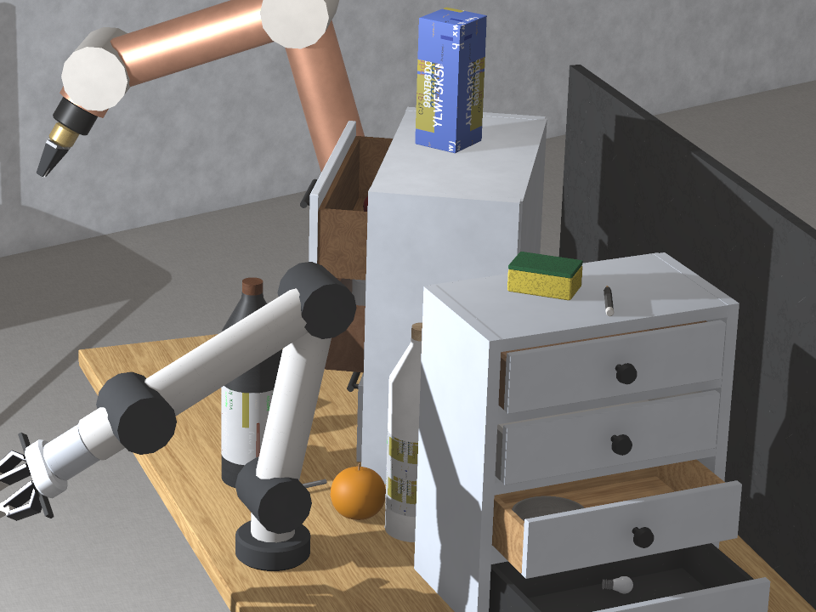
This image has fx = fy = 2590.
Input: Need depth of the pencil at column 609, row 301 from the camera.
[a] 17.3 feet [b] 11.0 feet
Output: [b] 11.0 feet
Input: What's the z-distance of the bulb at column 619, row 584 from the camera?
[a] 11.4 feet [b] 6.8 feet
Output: [a] 11.4 feet
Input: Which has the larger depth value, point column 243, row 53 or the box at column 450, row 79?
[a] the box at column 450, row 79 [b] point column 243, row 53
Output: [b] point column 243, row 53
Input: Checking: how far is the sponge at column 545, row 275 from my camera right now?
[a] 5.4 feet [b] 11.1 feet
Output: [b] 11.1 feet
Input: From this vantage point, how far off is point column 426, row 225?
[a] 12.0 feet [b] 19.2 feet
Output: [a] 12.0 feet
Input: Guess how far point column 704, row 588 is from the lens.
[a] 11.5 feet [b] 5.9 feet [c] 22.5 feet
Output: [a] 11.5 feet
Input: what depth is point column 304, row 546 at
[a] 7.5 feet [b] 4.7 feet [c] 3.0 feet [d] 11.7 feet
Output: [d] 11.7 feet
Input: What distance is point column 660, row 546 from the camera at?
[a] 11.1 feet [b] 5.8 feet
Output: [a] 11.1 feet
